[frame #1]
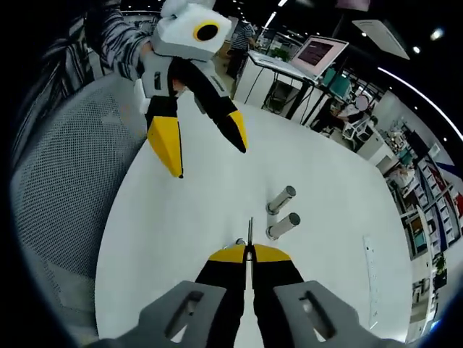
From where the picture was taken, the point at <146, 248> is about 164 millimetres away.
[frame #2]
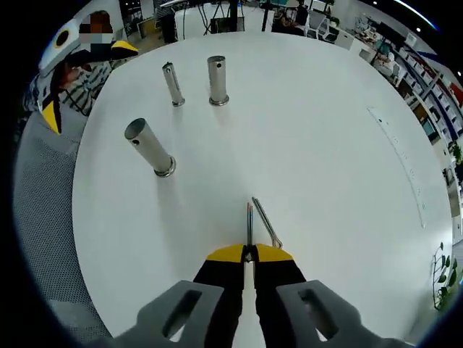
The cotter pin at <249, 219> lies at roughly 131 millimetres from the camera.
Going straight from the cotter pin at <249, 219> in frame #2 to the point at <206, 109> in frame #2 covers 143 millimetres.
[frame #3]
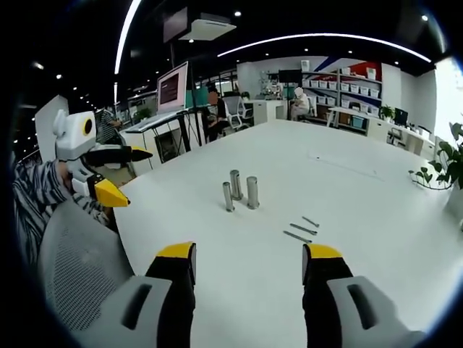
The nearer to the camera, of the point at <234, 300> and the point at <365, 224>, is the point at <234, 300>.
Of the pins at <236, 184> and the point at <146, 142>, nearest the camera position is the pins at <236, 184>.
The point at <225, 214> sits 295 millimetres from the camera.
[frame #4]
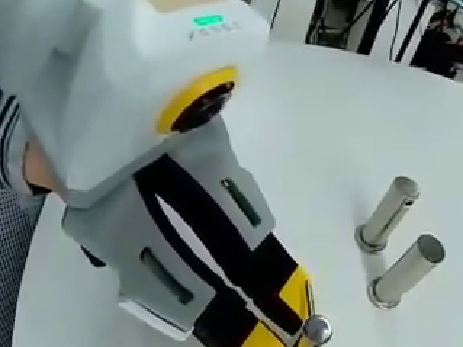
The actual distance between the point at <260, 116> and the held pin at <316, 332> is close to 244 millimetres.
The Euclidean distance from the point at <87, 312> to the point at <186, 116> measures 157 millimetres.
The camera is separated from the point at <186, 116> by 84 millimetres.
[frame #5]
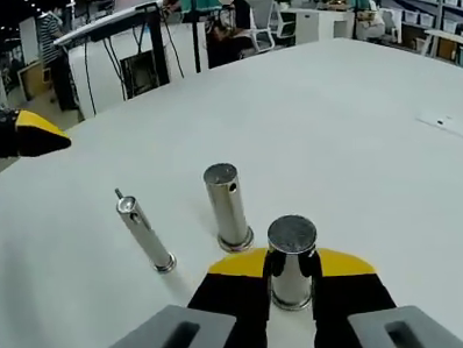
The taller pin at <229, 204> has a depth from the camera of 144 millimetres.
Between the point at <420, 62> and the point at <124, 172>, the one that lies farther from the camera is the point at <420, 62>.
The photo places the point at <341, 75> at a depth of 432 millimetres.
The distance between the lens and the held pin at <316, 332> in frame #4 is 109 millimetres.
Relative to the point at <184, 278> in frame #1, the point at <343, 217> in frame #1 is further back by 160 millimetres.
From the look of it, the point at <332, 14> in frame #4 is 2183 millimetres from the camera.
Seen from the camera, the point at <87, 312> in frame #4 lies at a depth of 170 millimetres.
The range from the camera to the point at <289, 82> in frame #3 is 3221 millimetres.
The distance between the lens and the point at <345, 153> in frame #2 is 166 millimetres.
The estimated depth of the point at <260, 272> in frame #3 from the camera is 186 millimetres.
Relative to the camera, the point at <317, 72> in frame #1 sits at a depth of 431 millimetres.
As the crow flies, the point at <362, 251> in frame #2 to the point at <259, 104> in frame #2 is 224 millimetres.
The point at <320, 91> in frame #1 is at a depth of 1524 millimetres.
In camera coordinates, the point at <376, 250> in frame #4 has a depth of 205 millimetres.
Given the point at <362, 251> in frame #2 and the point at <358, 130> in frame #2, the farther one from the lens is the point at <358, 130> in frame #2.
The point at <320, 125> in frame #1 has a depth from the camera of 1962 millimetres.
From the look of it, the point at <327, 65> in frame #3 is 3690 millimetres from the camera.
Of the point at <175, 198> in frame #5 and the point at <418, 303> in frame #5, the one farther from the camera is the point at <175, 198> in frame #5.
